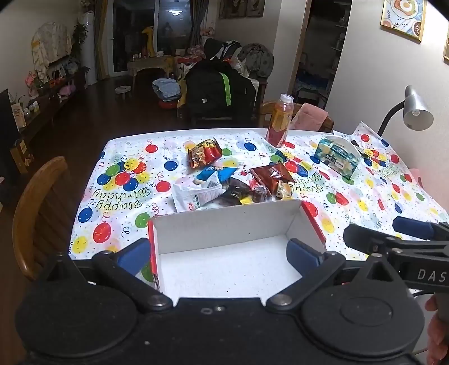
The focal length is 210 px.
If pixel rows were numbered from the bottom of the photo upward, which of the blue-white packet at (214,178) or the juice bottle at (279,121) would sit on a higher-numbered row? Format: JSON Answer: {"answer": "the juice bottle"}
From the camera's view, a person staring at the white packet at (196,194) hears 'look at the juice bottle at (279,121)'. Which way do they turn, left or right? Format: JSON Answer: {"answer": "right"}
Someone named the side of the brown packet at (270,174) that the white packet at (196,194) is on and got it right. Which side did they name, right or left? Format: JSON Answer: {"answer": "left"}
